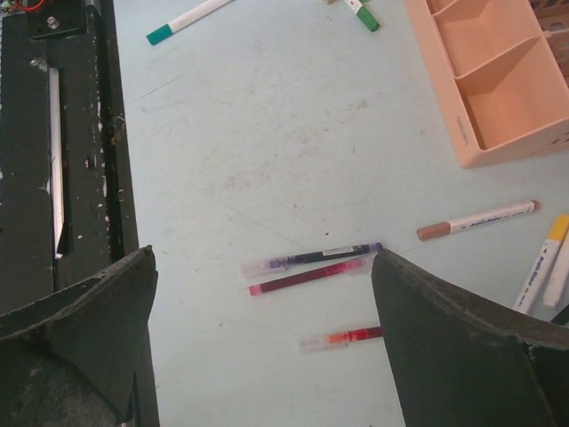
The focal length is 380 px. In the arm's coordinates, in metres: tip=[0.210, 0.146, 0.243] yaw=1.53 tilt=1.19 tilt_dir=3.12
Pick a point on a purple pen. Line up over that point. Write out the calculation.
Purple pen: at (260, 267)
Where the gripper would land: (275, 300)
Error right in the picture ~ -0.015 m
Error up in the picture ~ 0.032 m
Picture right, in the arm's axes = (cos(yaw), sin(yaw)) = (cos(1.53), sin(1.53)) = (0.041, 0.999)
Picture up, in the arm's axes = (-sin(yaw), cos(yaw)) = (-0.999, 0.041)
Move = error right * picture right + error up * picture up = -0.015 * (0.041, 0.999) + 0.032 * (-0.999, 0.041) = (-0.033, -0.014) m
Goal = tip + move = (0.210, 0.146) + (-0.033, -0.014) = (0.177, 0.132) m
Length of the move = sqrt((-0.033)**2 + (-0.014)**2) = 0.036 m
Lined up before the move (within 0.02 m)? 0.036 >= 0.02, so no
